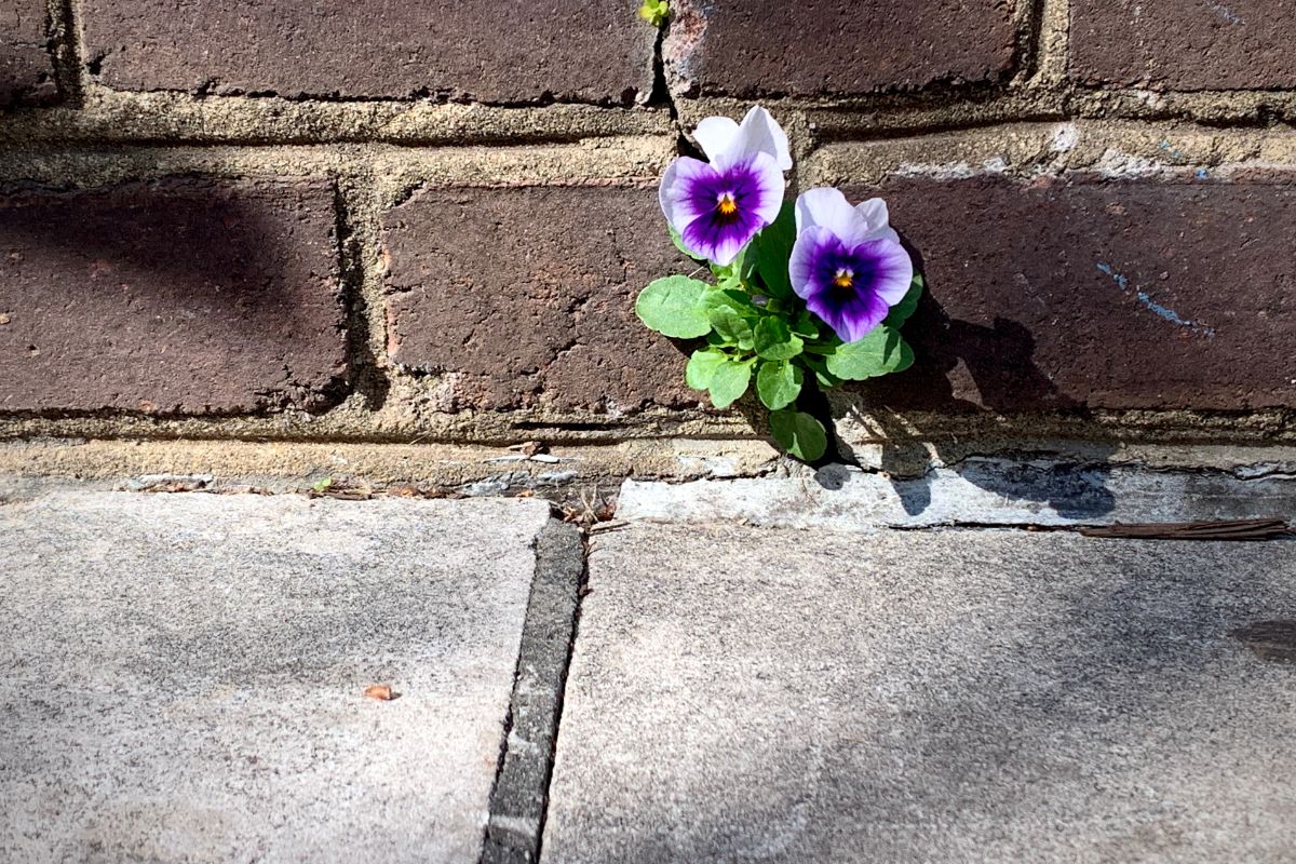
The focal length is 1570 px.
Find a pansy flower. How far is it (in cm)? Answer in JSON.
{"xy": [727, 184], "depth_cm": 54.6}
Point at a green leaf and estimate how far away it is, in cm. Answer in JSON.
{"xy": [777, 252], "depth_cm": 56.1}
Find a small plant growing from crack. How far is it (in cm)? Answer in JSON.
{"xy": [778, 281], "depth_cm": 56.3}
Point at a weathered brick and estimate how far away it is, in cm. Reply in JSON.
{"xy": [532, 296], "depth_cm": 59.2}
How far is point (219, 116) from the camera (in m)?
0.573
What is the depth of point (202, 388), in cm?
60.4
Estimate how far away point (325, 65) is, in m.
0.566
